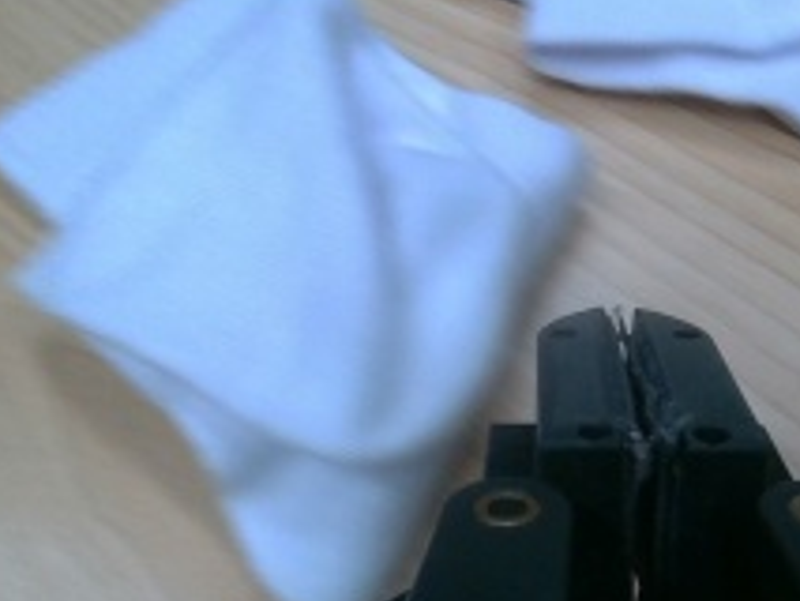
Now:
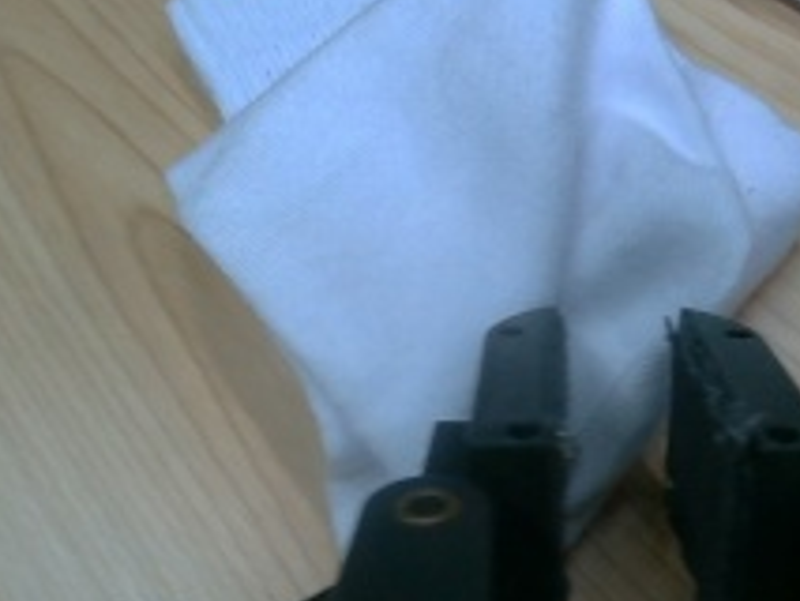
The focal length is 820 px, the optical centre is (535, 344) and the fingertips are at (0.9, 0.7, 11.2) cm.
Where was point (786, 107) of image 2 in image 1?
[426, 52]
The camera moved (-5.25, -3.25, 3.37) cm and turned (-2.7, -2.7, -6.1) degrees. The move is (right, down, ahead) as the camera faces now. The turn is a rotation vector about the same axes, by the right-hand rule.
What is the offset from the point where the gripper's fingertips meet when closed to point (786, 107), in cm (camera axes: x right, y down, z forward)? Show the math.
Match in image 1: (426, 52)
Lens distortion: small
Without the rotation = (426, 52) rotated by (2.7, 2.7, 6.1) degrees = (497, 1)
Parallax in x = 497 - 786 = -289 px
Pixels from centre = 497 - 535 = -38 px
Depth = (focal length * move right - pixels from centre * move ahead) / parallax = (820 * (-5.25) - (-38) * 3.37) / (-289) = (-4305 - (-128.06)) / (-289) = -4176.94 / (-289) = 14.5 cm
Right of the camera = (x - centre x) * depth / focal length = (786 - 535) * 14.5 / 820 = 4.4 cm
Down from the camera = (y - centre y) * depth / focal length = (107 - 344) * 14.5 / 820 = -4.2 cm
Offset = (right, down, depth) - fingertips = (4.4, -4.2, 14.5) - (0.9, 0.7, 11.2) = (3.5, -4.9, 3.3) cm
If I closed now, would that point be between the fingertips? no
